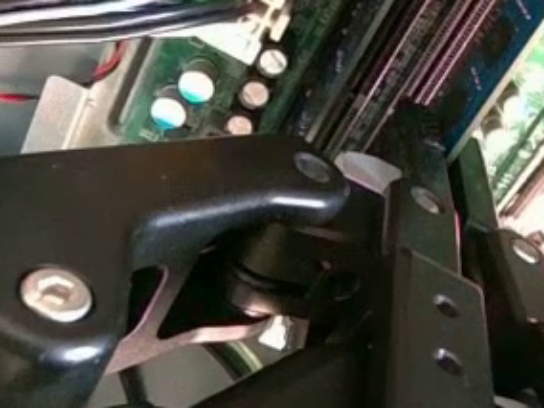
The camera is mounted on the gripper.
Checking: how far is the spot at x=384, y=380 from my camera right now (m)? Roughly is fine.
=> 0.08 m
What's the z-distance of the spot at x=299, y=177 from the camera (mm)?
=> 113 mm
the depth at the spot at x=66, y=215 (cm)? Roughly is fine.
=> 9 cm
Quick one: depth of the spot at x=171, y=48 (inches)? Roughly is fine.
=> 7 in
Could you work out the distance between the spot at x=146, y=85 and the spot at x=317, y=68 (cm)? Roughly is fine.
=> 4 cm
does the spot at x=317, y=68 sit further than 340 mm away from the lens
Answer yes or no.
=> no
